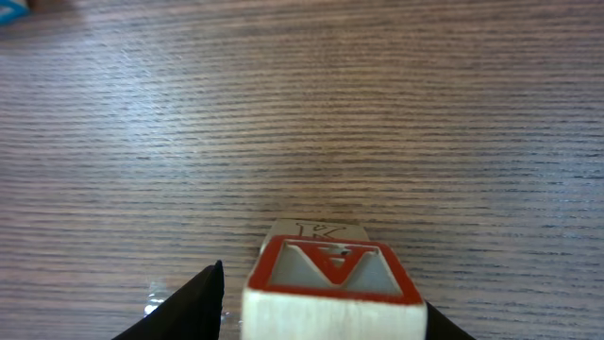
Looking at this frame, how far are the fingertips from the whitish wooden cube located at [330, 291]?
44 mm
